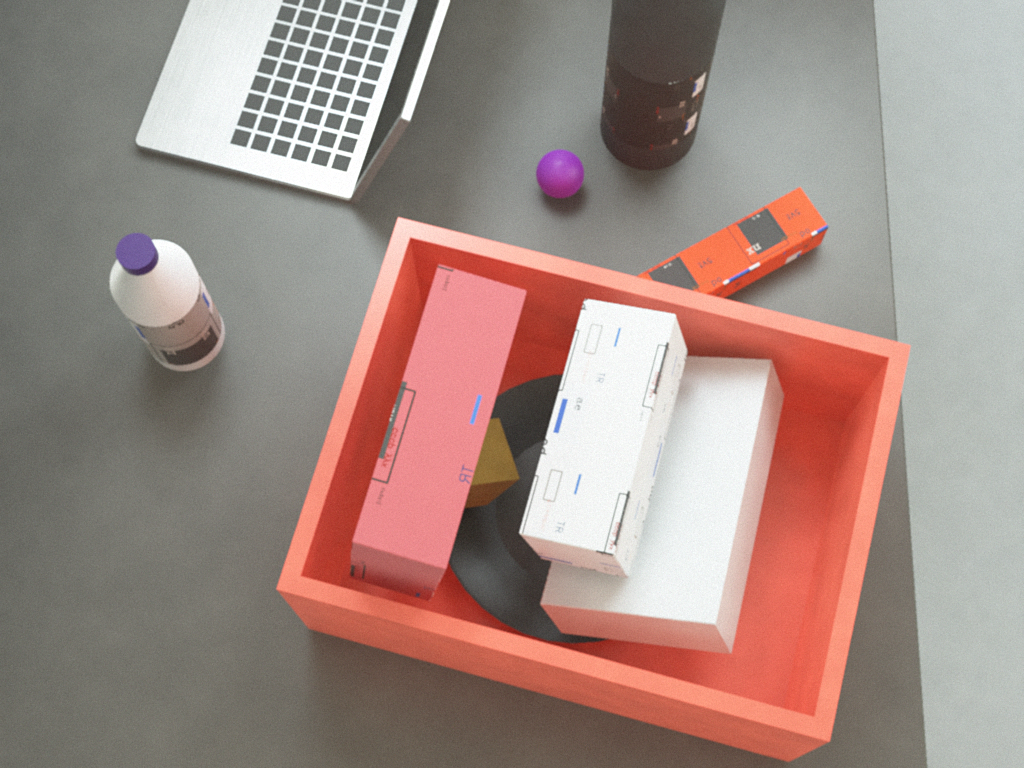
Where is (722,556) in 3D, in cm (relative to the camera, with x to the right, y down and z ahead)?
(15.3, 12.5, 110.2)

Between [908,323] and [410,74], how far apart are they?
48.46 inches

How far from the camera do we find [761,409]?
116.1 cm

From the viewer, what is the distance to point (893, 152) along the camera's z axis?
232.7 cm

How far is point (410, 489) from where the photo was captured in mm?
1012

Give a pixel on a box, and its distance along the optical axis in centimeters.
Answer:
(435, 434), 102.4 centimeters

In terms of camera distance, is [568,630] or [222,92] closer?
[568,630]

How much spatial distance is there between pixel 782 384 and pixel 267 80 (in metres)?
0.544

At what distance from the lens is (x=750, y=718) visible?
1048mm

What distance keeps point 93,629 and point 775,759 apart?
1.841ft

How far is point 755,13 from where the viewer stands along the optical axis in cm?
142.0

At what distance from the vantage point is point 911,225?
2.288 meters

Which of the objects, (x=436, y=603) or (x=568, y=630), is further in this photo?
(x=436, y=603)

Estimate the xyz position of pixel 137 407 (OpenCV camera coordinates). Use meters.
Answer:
(-0.321, 0.020, 1.302)

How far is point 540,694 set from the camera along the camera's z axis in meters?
1.222

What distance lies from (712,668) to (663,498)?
171 millimetres

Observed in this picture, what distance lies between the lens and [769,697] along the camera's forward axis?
121.6cm

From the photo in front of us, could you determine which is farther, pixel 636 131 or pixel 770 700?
pixel 636 131
